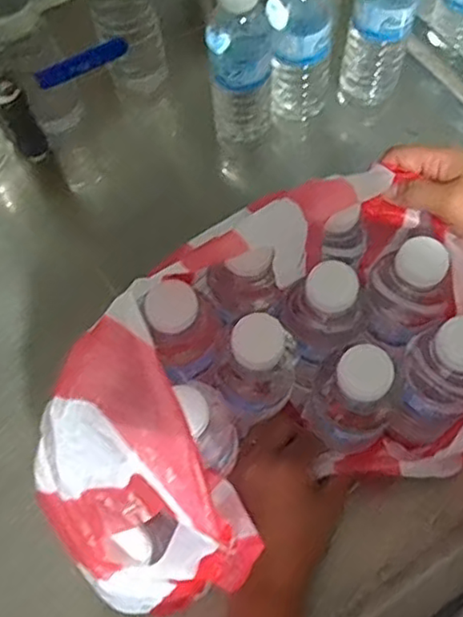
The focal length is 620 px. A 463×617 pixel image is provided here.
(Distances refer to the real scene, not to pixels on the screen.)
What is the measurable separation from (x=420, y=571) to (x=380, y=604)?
3.8 cm

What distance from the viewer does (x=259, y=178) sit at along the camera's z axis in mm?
663

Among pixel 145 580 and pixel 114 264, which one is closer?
pixel 145 580

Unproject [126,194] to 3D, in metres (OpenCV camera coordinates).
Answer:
(-0.124, -0.135, 0.730)

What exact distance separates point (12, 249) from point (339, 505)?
1.457 feet

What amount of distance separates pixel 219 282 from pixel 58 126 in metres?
0.309

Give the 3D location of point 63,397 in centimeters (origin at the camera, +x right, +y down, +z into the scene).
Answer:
(-7.6, 4.0, 28.8)

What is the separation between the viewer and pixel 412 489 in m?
0.490

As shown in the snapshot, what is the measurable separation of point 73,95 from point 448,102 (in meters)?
0.403

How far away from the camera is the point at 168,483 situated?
11.33 inches

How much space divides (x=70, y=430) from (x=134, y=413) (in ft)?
0.095

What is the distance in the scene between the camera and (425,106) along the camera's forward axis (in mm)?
626

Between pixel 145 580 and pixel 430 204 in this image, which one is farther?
pixel 430 204

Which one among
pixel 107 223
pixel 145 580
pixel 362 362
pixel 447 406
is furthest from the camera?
pixel 107 223

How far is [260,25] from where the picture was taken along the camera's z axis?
511 millimetres

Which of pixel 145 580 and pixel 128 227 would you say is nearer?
pixel 145 580

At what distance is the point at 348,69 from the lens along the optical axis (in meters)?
0.619

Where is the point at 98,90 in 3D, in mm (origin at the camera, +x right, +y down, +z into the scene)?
(-145, -238, 669)

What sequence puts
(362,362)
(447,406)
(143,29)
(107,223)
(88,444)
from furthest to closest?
(107,223) > (143,29) > (447,406) > (362,362) > (88,444)

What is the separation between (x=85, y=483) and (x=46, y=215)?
18.56 inches

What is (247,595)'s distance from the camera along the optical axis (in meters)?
0.417

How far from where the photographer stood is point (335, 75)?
628mm

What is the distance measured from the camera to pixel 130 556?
0.324 metres
